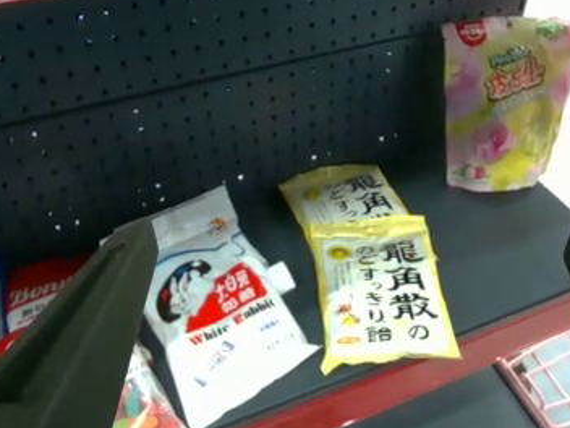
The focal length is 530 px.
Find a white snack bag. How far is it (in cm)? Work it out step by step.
Pixel: (225, 329)
Opposite edges: (156, 335), (267, 271)
Apparent span = sqrt((267 - 156)^2 + (335 - 271)^2) = 128 px
Physical span: about 12.2 cm
Depth = focal length * physical span / apparent span = 530 * 12.2 / 128 = 50.5 cm
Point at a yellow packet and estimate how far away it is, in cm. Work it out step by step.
Pixel: (381, 297)
Opposite edges: (319, 299), (439, 284)
Apparent span = sqrt((439 - 319)^2 + (299 - 284)^2) = 121 px
Physical span: about 12.4 cm
Depth = focal length * physical span / apparent span = 530 * 12.4 / 121 = 54.3 cm
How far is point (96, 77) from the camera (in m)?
0.510
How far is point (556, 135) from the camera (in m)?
0.664
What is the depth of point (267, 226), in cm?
63.0
